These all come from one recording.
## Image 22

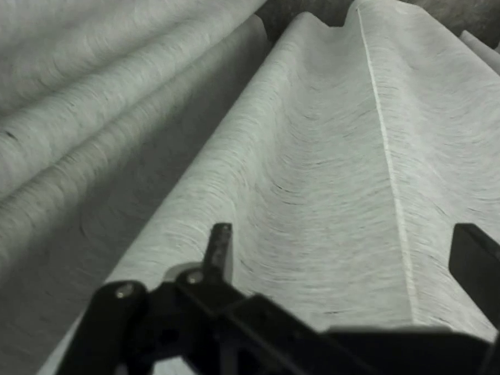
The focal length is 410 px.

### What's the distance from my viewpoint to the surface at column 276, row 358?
8.0cm

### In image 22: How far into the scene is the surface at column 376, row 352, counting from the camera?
8.8cm

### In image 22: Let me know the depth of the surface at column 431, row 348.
8.9cm

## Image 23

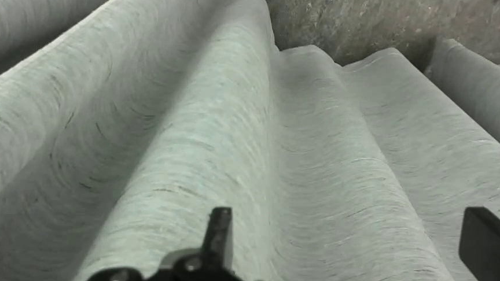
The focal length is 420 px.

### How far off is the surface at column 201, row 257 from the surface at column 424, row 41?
160.1cm

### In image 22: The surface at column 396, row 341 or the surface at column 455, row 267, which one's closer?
the surface at column 396, row 341

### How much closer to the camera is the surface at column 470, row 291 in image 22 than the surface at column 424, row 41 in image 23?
139.2cm

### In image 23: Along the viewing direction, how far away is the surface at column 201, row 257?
11.8cm

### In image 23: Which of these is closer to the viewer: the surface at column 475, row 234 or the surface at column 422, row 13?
the surface at column 475, row 234

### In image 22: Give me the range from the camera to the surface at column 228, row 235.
14.5cm

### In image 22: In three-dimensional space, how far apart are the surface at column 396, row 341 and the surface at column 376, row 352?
0.6cm

